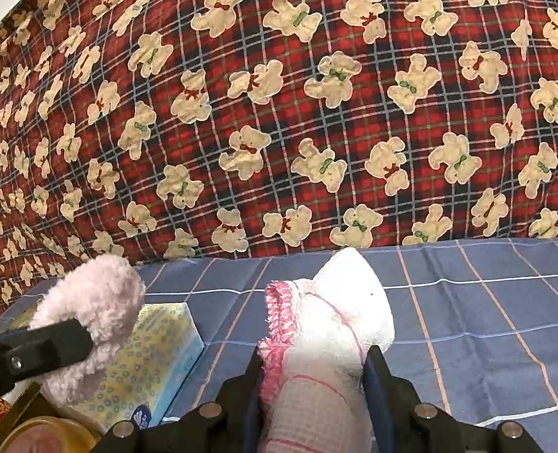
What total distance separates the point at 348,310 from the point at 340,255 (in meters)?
0.025

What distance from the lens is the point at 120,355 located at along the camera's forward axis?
175 millimetres

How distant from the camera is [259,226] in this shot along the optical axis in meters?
0.434

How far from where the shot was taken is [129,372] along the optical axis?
0.162 m

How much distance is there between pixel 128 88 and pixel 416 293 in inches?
18.33

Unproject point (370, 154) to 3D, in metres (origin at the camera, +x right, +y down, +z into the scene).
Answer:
(0.117, -0.097, 0.369)

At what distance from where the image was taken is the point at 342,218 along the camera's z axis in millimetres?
408

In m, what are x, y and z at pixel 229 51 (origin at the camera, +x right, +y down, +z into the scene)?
(-0.069, -0.229, 0.336)

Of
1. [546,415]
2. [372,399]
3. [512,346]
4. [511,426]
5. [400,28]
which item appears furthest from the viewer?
[400,28]

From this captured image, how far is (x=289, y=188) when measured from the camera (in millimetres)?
404

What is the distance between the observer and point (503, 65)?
0.885 ft

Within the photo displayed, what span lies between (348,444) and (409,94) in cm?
38.3

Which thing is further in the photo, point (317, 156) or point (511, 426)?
point (317, 156)

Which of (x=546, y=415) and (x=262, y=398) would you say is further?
(x=546, y=415)

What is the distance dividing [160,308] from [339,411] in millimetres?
200

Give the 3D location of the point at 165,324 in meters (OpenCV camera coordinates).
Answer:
(-0.091, 0.073, 0.211)

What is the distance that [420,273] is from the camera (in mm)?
313

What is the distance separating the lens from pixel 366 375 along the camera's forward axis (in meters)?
0.094

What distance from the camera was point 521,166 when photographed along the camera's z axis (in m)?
0.315

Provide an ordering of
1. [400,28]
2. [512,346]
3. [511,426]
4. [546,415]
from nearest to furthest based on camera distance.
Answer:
1. [511,426]
2. [546,415]
3. [512,346]
4. [400,28]

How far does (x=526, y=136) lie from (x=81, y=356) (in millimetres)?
511

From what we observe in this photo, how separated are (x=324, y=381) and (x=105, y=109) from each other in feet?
1.556

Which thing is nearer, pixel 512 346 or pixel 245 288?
pixel 512 346
